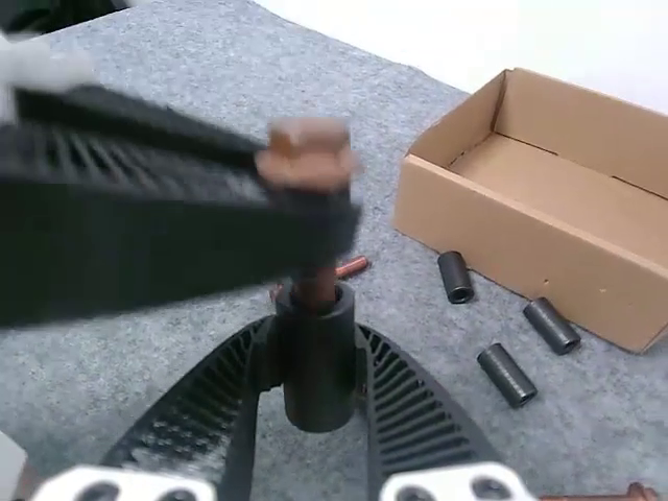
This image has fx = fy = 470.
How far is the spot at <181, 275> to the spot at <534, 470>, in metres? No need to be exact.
0.25 m

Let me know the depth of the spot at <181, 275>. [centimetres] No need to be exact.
7 cm

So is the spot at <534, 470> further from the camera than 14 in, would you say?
no

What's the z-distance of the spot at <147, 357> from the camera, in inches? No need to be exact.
11 in

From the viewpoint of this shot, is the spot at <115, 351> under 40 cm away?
yes

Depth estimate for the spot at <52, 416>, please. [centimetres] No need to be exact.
25 cm

